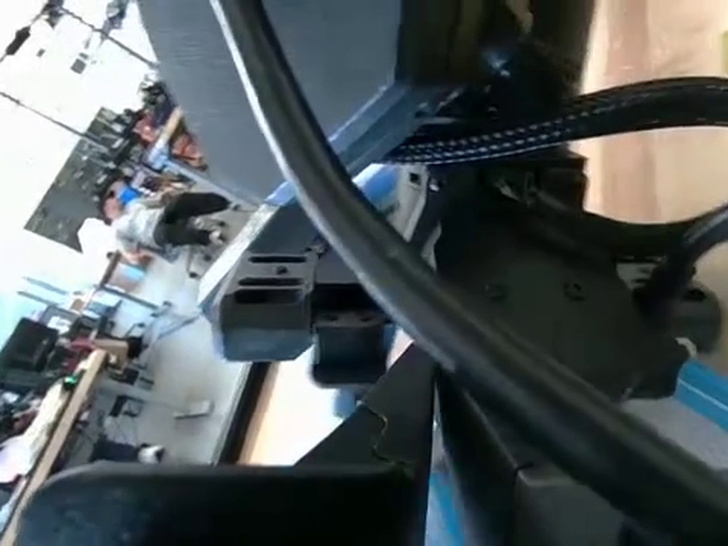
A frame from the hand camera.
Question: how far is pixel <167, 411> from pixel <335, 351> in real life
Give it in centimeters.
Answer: Approx. 389cm.

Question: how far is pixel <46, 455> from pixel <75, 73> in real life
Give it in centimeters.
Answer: Approx. 280cm.

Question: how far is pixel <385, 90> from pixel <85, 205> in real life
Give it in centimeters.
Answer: Approx. 442cm.

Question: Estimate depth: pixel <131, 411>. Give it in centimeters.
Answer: Approx. 374cm.

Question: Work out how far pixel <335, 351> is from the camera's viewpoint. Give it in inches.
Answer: Approx. 7in.

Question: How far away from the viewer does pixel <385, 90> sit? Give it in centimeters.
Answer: Approx. 9cm.

